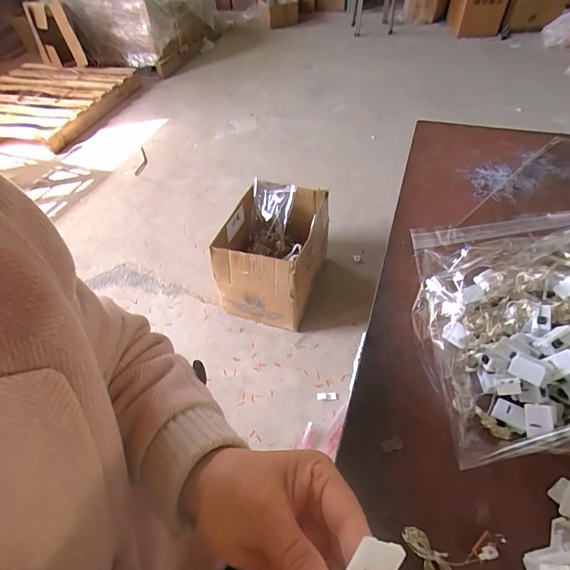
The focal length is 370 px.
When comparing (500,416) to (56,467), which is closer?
(56,467)

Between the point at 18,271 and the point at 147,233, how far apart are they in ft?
4.909

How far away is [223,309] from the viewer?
4.375 ft

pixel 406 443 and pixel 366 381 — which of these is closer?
pixel 406 443

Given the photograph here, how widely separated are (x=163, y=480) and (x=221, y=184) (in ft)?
5.326

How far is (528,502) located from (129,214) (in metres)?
1.726

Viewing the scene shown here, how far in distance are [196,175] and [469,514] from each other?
70.01 inches

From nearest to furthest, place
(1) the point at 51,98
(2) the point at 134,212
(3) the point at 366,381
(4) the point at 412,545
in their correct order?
(4) the point at 412,545, (3) the point at 366,381, (2) the point at 134,212, (1) the point at 51,98

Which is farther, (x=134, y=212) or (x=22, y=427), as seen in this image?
(x=134, y=212)

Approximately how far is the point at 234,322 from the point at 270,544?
1122 mm

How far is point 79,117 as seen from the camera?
2.227 meters

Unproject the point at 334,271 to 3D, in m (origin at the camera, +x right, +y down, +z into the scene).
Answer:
(0.192, -0.051, 1.445)

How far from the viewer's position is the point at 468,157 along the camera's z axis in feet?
1.955

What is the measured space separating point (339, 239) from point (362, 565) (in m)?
1.442

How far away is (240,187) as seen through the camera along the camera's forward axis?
1.837 m

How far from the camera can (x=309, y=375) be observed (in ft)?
3.805

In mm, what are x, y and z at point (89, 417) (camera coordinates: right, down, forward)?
(-123, 83, 227)

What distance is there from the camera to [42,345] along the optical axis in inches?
8.32

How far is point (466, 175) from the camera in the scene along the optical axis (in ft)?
1.876

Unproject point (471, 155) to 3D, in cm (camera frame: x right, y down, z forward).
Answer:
(29.6, -20.5, 60.4)

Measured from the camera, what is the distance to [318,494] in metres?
0.212

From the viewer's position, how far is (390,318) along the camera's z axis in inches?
16.21

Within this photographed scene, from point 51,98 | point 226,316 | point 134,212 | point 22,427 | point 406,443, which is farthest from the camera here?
point 51,98
